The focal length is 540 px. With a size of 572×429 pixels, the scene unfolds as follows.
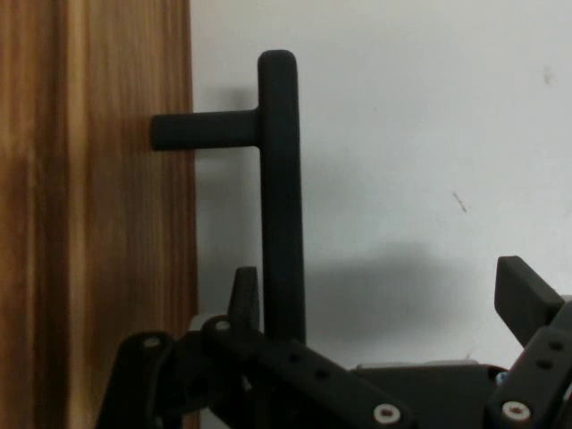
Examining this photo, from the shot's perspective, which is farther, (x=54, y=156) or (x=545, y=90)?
(x=545, y=90)

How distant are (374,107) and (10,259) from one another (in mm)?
177

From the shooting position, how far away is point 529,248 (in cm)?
24.6

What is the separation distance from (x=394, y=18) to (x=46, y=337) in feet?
0.68

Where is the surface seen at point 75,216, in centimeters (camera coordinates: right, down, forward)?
(-5.7, 0.1, 14.7)

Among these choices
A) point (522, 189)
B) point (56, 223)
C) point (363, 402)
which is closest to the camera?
point (363, 402)

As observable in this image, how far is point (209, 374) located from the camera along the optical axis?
131mm

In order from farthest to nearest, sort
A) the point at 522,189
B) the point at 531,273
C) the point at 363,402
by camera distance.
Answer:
the point at 522,189 > the point at 531,273 > the point at 363,402

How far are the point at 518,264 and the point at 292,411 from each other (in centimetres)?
10.1

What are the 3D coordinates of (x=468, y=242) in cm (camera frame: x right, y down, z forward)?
(8.4, 1.3, 24.9)

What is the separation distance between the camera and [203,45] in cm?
26.9

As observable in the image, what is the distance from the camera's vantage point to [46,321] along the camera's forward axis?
0.14 metres

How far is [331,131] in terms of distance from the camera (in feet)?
0.85

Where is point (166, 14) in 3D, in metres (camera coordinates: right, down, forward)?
(-0.051, -0.085, 0.233)

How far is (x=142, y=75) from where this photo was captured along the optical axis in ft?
0.65

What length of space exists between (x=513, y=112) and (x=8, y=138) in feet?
0.69

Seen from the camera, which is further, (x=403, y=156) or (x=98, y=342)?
(x=403, y=156)

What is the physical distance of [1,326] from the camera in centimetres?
13.0

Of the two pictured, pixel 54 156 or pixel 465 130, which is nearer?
pixel 54 156

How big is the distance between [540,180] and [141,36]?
18.2cm

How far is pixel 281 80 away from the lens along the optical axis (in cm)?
19.5

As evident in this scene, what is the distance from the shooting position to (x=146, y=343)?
12.7 centimetres

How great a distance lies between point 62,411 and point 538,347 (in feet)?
0.37
